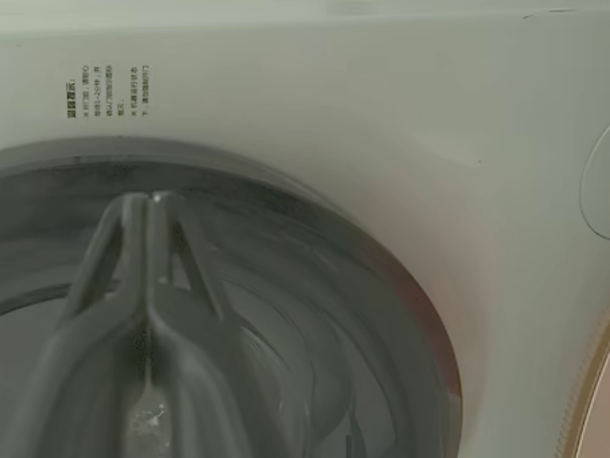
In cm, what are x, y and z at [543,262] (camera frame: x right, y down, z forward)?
(16.1, 2.2, 50.4)

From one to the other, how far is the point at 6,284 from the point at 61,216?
2.48 inches

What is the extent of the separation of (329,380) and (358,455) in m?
0.07

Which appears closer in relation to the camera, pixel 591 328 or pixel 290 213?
pixel 290 213

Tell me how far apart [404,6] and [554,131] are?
12.9 centimetres

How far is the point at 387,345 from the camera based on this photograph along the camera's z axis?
0.46 m

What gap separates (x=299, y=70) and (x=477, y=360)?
25.5cm

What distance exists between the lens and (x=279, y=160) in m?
0.41

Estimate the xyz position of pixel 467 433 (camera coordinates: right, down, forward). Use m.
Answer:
(0.119, 0.153, 0.543)

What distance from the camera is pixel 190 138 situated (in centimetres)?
39.0

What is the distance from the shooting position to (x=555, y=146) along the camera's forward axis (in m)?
0.47

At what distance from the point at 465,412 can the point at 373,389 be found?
100mm

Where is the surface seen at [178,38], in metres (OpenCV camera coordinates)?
(-0.071, -0.109, 0.370)

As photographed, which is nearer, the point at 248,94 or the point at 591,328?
the point at 248,94

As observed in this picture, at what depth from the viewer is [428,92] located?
1.415 ft

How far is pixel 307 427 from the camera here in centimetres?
47.3

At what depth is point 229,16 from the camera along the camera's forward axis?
391mm

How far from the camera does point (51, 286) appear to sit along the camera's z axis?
386mm

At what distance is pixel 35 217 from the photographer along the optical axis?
352 millimetres
